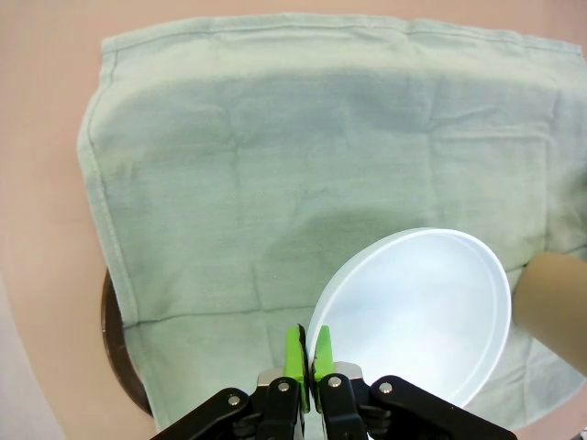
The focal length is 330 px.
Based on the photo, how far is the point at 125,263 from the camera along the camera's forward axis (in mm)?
174

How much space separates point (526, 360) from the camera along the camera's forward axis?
244 millimetres

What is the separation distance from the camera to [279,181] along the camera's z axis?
17.8 centimetres

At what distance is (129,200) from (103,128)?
0.042 m

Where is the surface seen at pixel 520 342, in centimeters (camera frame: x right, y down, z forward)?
(21.1, 10.6, 24.0)

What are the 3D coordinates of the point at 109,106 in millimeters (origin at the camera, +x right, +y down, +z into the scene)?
(-99, -66, 157)

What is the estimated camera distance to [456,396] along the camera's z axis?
159 mm

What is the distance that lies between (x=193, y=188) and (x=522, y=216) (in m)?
0.234

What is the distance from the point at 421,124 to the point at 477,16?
0.123m

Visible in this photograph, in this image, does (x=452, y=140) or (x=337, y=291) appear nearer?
(x=337, y=291)

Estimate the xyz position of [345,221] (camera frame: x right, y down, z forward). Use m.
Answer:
(0.033, -0.003, 0.192)

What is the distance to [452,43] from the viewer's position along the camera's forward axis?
0.627 feet

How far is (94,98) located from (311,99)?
0.122 m

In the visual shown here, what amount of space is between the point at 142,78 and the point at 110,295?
0.127m

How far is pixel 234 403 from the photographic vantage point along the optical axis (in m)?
0.089

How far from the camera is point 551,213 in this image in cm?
21.8

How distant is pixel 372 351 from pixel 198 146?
140 mm

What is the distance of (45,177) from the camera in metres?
0.159

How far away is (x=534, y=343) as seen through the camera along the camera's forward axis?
9.55 inches
